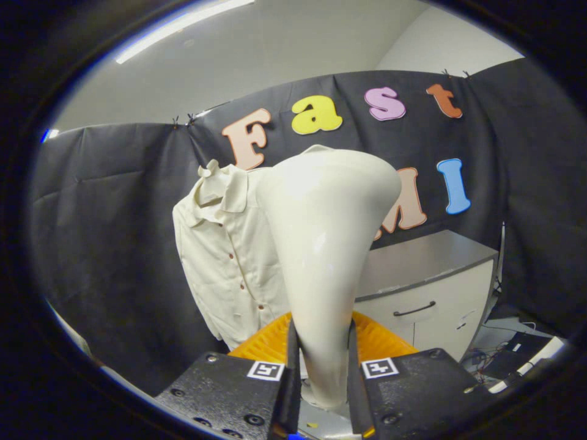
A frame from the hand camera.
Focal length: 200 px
nearer to lens (the point at [279, 116] / the cream button-up shirt at [224, 256]) = cream button-up shirt at [224, 256]
real distance the grey-topped white cabinet at [425, 287] to the cream button-up shirt at [224, 256] (inches) = 20.2
further back: the grey-topped white cabinet at [425, 287] or the point at [275, 116] = point at [275, 116]
nearest pick (the point at [447, 343], the point at [328, 338]) = point at [328, 338]
more distant of the point at [190, 118] / the point at [471, 170] = point at [190, 118]
